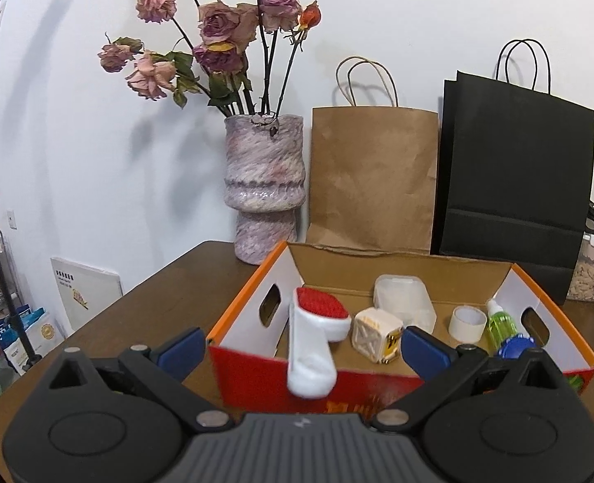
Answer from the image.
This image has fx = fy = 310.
1. Please report the distance between the lens and the point at (x=131, y=239). Answer in centimetres.
About 74.0 cm
2. What's the camera-distance offset of the point at (x=64, y=151) beyond the point at (x=285, y=200)? Answer in centimetres.
About 25.6 cm
3. Looking at this photo, what's the depth of the point at (x=482, y=43)? Answer in centimetres.
About 38.9 cm
4. I want to know how far the point at (x=285, y=200) is from the point at (x=482, y=43). Answer in centimetres.
About 46.1 cm
5. Depth-wise, which is further back, the point at (x=385, y=242) or the point at (x=212, y=44)?
The point at (x=385, y=242)
6. how far is the point at (x=64, y=151) from the point at (x=212, y=44) in real life
Answer in centimetres.
About 74.2 cm
7. Camera-to-point at (x=255, y=326) range? Answer in centimetres.
About 27.8 cm
8. What distance separates the point at (x=385, y=242) from the point at (x=131, y=239)? Answer in centimetres.
About 64.3 cm
